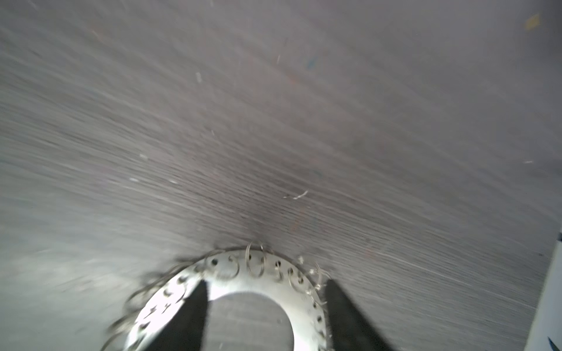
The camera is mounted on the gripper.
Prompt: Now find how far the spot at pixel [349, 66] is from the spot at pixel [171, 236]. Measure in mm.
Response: 171 millimeters

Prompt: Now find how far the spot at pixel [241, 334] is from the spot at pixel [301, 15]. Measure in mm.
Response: 218 millimeters

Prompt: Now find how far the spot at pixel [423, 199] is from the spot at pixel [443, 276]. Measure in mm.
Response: 77 millimeters

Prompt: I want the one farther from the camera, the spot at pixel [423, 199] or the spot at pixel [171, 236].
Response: The spot at pixel [423, 199]

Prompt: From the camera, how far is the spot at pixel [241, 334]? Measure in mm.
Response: 141 millimeters

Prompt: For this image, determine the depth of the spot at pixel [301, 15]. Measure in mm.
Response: 139 millimeters

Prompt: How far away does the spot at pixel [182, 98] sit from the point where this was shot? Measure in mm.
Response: 123 millimeters

